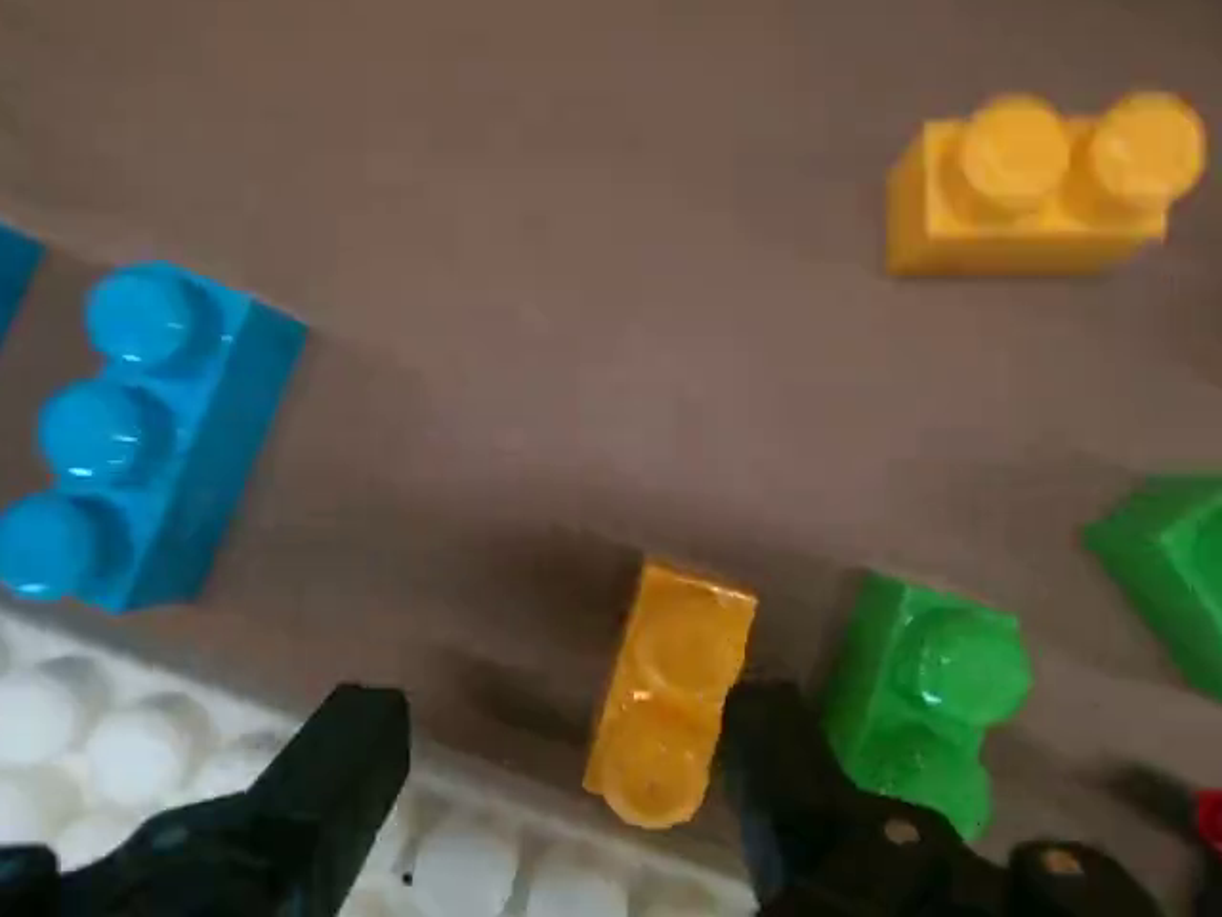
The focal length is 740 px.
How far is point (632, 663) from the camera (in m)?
0.193
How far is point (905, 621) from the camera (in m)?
0.193
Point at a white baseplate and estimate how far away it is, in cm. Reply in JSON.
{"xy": [111, 740], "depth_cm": 19.7}
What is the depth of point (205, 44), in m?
0.240
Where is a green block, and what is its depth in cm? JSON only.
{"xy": [930, 669], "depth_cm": 17.8}
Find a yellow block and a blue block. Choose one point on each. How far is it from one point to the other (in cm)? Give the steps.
Yellow block: at (690, 621), depth ≈ 17.9 cm
Blue block: at (149, 444), depth ≈ 19.0 cm
Difference in the image plane ≈ 14.5 cm
Depth difference = 19.0 - 17.9 = 1.1 cm
Total distance = √(difference in the image plane² + depth difference²) = √(14.5² + 1.1²) = 14.5 cm
